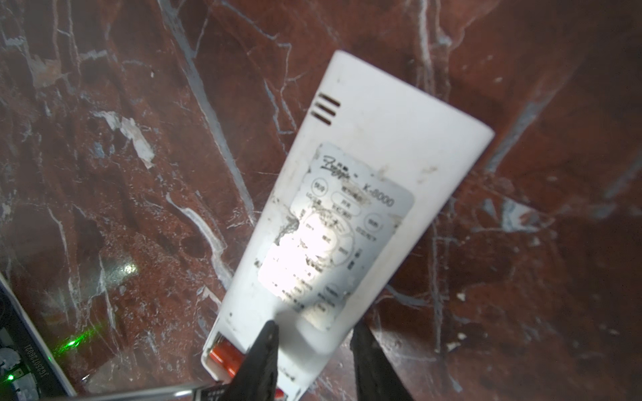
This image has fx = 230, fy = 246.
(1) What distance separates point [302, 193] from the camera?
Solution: ~8.3 cm
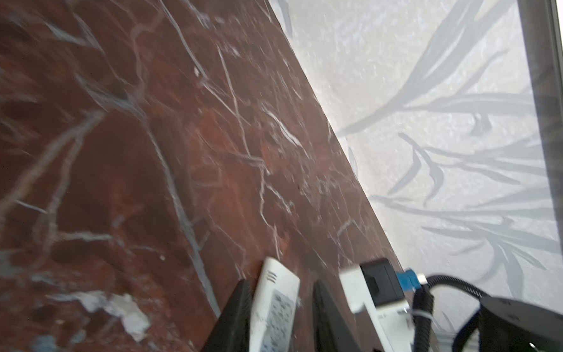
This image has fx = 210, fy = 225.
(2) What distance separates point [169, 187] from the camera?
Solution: ~18.3 cm
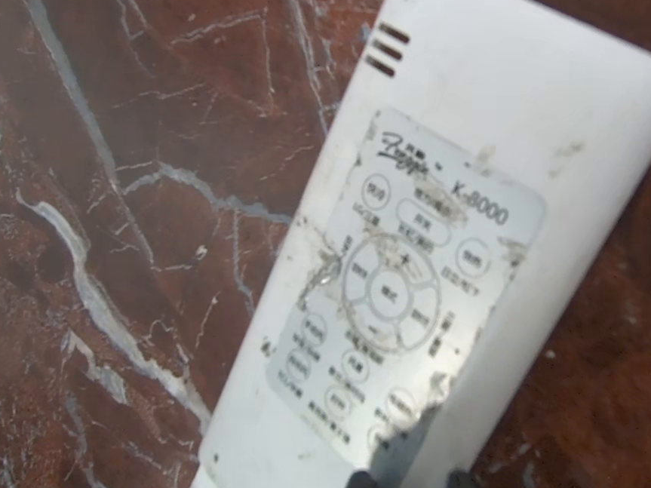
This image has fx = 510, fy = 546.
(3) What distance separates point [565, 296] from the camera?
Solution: ~7.9 cm
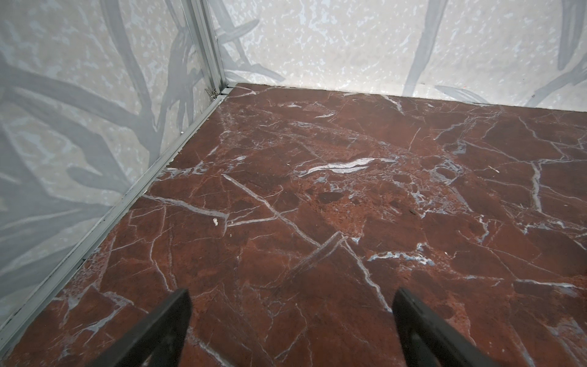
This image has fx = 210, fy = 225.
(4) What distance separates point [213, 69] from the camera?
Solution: ~42.6 cm
